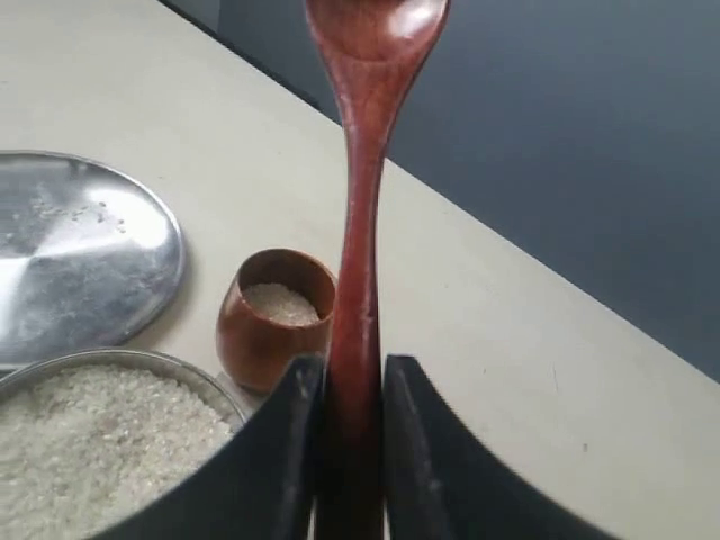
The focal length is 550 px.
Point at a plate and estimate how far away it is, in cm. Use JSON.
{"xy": [93, 255], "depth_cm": 40.3}
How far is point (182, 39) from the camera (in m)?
0.715
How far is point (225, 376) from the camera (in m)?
0.372
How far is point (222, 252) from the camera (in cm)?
45.9
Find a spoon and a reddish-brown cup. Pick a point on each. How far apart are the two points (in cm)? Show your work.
Spoon: pixel (374, 44), depth ~ 13.6 cm
Reddish-brown cup: pixel (255, 345), depth ~ 32.9 cm
Difference across the image ~ 12.6 cm
Depth difference = 32.9 - 13.6 = 19.3 cm
Distance = sqrt(difference across the image**2 + depth difference**2) = sqrt(12.6**2 + 19.3**2) = 23.0 cm
